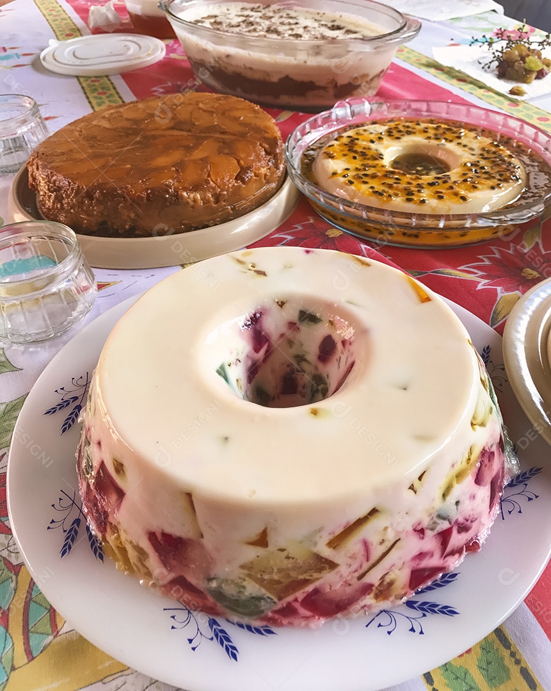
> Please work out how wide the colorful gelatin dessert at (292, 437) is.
24.5 centimetres
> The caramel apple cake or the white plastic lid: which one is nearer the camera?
the caramel apple cake
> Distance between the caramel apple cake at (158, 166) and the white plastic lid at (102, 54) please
49.1 centimetres
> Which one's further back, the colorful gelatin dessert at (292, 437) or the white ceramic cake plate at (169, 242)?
the white ceramic cake plate
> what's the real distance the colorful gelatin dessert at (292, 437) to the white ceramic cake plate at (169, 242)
30.2 centimetres
